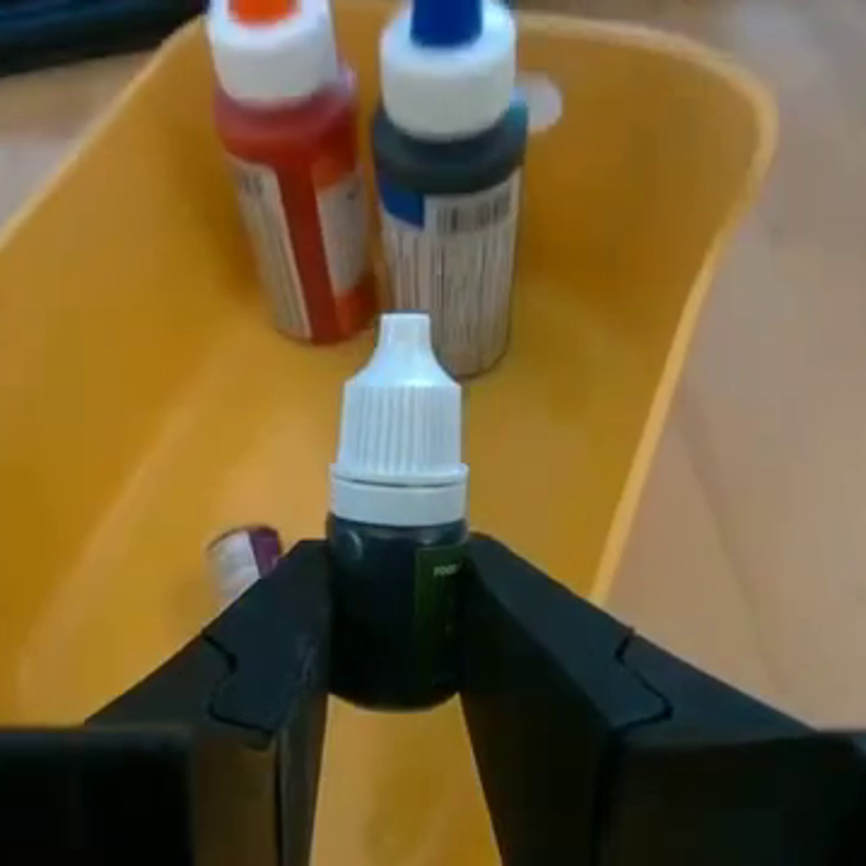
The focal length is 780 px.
Input: Grasp planning: width of the dark bottle at 399,471, in millimetres? Answer in JSON.
Output: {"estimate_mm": 17}
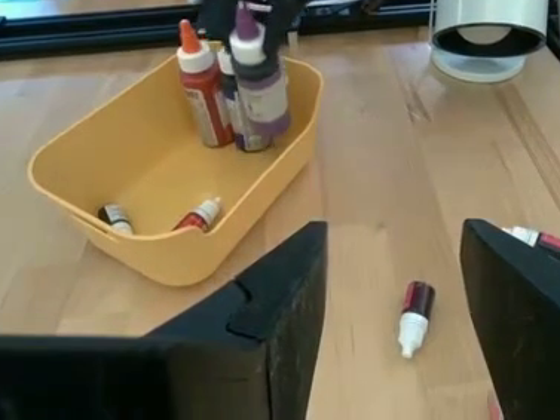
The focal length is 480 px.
Input: Grasp planning: width of the red bottle at 195,57, in millimetres? Answer in JSON.
Output: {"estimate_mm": 31}
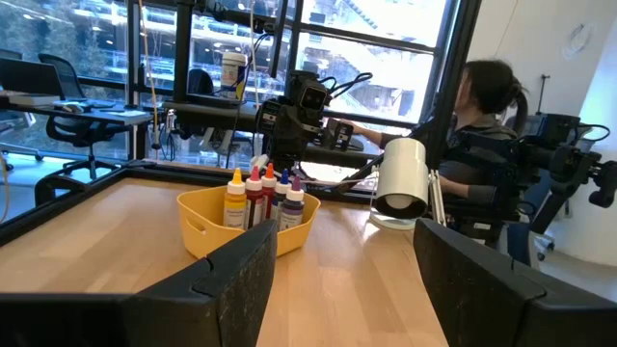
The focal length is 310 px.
Input: Grasp planning: width of the white cylinder at 401,202, in millimetres? Answer in JSON.
Output: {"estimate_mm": 96}
